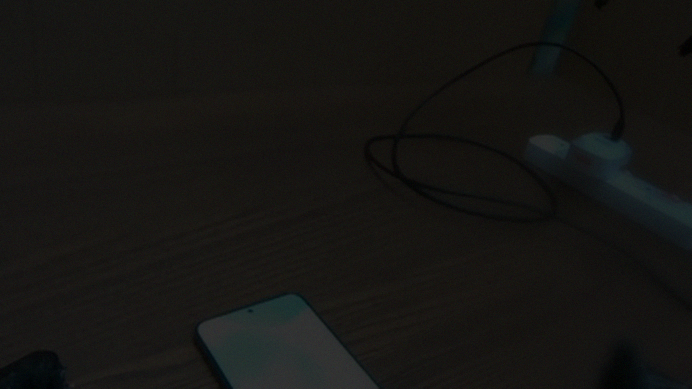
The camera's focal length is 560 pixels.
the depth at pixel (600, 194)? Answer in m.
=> Roughly 0.594 meters.
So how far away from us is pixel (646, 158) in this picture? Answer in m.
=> Roughly 0.754 meters.
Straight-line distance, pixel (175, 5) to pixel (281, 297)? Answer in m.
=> Roughly 0.390 meters.
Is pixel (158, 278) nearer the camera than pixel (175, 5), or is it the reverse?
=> Pixel (158, 278).
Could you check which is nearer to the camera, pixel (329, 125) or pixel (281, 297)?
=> Pixel (281, 297).
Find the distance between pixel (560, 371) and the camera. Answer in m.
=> Roughly 0.366 meters.
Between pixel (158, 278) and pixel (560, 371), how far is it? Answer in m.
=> Roughly 0.272 meters.
